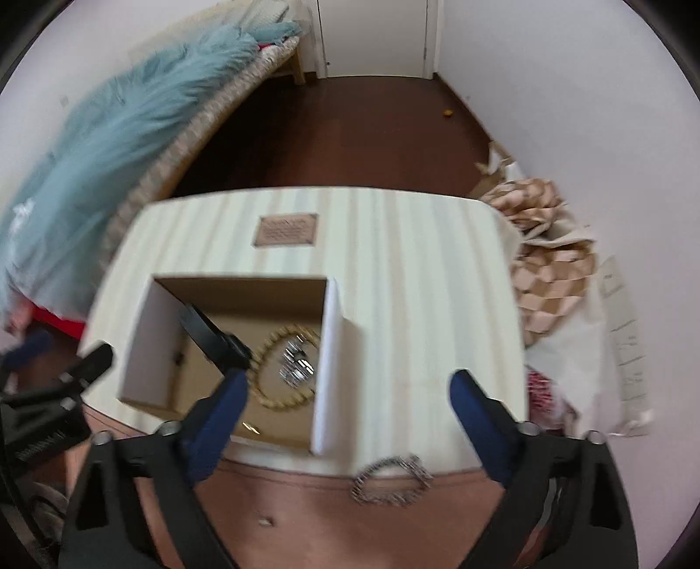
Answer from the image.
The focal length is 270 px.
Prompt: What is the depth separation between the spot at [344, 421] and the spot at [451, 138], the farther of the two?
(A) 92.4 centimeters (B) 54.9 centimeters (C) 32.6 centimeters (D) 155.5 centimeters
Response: (A)

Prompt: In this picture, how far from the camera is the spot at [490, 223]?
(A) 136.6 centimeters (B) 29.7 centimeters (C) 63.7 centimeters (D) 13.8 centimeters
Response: (B)

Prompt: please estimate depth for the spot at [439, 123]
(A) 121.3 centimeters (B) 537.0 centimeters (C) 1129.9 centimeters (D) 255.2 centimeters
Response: (A)

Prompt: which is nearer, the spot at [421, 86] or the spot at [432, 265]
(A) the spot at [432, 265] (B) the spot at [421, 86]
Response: (A)

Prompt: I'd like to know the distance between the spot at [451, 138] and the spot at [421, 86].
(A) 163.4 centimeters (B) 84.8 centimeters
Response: (B)

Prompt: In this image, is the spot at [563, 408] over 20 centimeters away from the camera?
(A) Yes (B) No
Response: (A)

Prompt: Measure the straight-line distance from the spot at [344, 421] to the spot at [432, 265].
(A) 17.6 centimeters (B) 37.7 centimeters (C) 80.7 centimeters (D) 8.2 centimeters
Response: (A)

